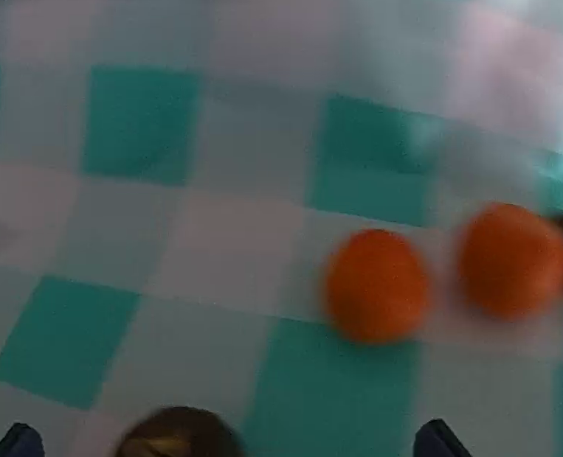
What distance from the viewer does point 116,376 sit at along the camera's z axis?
0.155 meters

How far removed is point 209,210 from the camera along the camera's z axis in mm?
205

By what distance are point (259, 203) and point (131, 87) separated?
0.270 feet

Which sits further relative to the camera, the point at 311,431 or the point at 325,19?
the point at 325,19

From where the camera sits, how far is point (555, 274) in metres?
0.146

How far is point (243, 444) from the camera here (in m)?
0.136

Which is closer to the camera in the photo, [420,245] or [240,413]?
[240,413]

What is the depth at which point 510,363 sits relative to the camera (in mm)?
149

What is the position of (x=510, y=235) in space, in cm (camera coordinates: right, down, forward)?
(8.2, 0.0, 14.8)

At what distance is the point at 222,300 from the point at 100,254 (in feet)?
0.212

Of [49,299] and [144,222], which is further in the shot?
[144,222]

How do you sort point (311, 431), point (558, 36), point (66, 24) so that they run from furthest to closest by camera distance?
point (66, 24) > point (558, 36) > point (311, 431)

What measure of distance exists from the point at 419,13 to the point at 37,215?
0.670 feet

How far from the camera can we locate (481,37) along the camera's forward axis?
17.7 cm

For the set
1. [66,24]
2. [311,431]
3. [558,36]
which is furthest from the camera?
[66,24]

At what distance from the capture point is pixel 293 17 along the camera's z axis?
0.600 ft

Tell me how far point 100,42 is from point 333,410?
18.9 centimetres

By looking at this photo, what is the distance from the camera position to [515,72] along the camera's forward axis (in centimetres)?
18.1

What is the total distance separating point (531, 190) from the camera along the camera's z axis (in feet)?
0.654

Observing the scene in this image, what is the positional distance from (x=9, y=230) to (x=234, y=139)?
4.80 inches

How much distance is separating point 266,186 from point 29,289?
120mm

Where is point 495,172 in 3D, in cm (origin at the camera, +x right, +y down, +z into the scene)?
(10.3, -3.0, 20.2)

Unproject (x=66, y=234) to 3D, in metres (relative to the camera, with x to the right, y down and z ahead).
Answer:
(-0.103, 0.001, 0.204)
